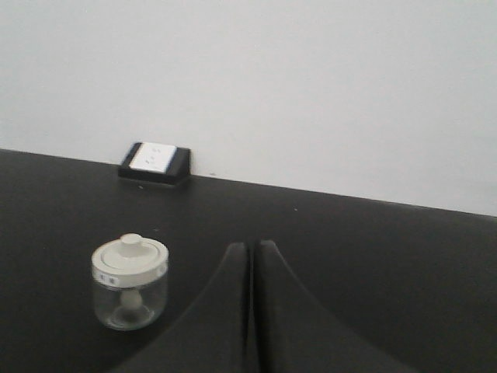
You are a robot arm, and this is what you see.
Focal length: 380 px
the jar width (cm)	7.8
